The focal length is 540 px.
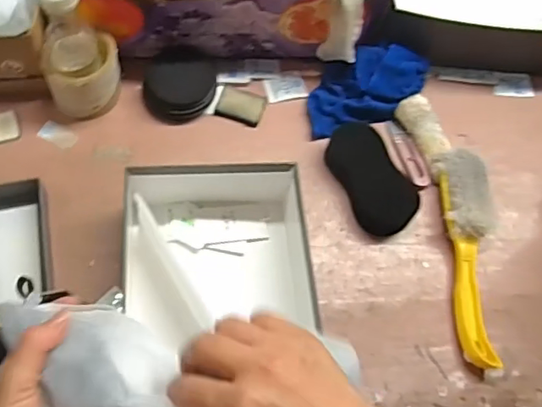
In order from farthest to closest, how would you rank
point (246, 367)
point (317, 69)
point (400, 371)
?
1. point (317, 69)
2. point (400, 371)
3. point (246, 367)

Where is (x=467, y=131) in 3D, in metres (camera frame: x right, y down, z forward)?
(0.231, -0.094, 0.719)

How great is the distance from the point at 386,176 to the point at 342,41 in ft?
0.542

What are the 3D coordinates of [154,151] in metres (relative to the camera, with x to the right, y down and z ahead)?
(-0.147, -0.066, 0.648)

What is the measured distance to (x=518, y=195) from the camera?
0.694m

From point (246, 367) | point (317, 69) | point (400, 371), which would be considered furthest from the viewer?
point (317, 69)

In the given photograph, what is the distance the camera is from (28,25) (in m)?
0.556

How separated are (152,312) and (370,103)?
1.160ft

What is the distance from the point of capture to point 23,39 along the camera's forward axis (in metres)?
0.566

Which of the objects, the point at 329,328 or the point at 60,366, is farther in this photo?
the point at 329,328

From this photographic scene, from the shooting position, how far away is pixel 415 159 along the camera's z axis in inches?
26.77

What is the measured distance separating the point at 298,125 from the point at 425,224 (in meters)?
0.180

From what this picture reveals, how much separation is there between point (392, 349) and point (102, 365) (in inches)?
13.21

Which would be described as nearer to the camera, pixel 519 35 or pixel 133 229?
pixel 133 229

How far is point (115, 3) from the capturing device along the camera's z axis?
58.4 centimetres

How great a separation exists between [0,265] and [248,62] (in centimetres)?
39.7

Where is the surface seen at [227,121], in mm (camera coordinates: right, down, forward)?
(-58, -105, 672)

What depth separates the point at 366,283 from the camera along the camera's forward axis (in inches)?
24.30

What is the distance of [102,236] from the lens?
1.957 feet

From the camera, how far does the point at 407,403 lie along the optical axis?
573mm

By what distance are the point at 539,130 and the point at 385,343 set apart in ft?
1.127

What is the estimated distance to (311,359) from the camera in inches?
13.08

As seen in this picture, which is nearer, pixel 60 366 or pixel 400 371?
pixel 60 366
